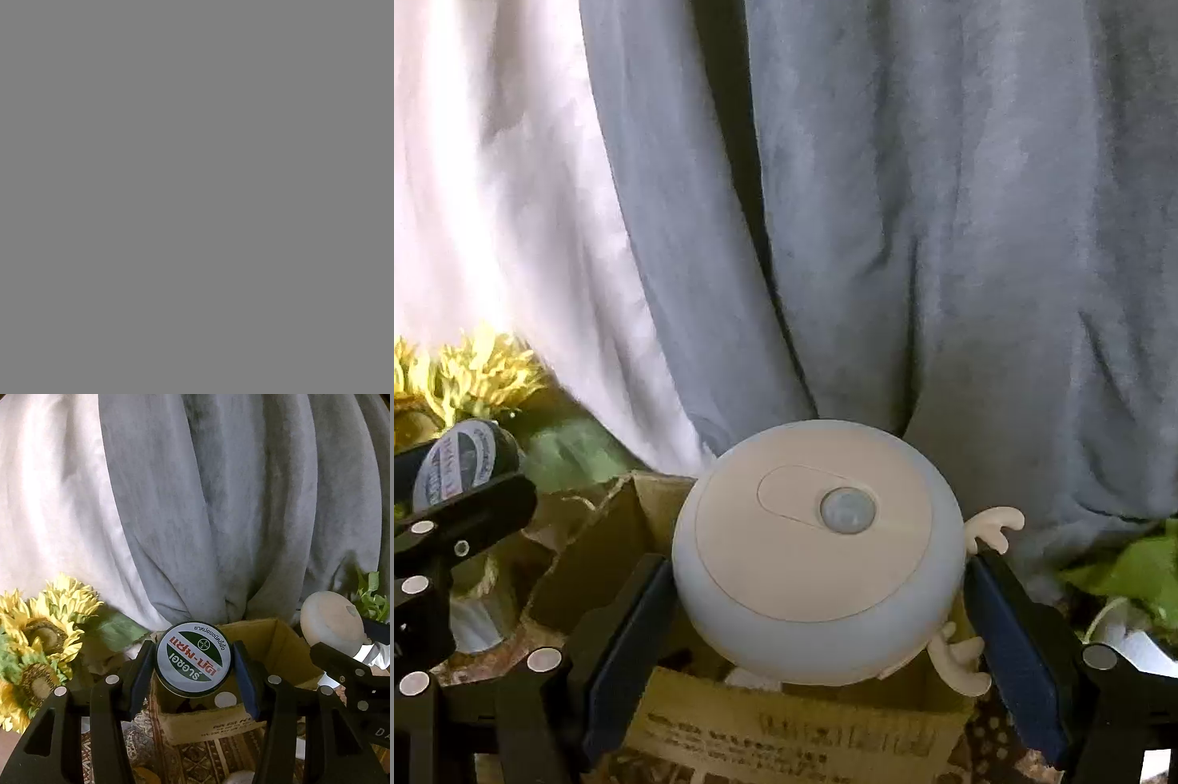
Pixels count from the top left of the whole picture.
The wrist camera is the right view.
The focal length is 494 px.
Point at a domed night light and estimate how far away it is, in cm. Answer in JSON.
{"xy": [811, 551], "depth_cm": 9.2}
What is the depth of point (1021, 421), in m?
0.265
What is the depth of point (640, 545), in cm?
34.6
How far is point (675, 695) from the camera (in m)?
0.206
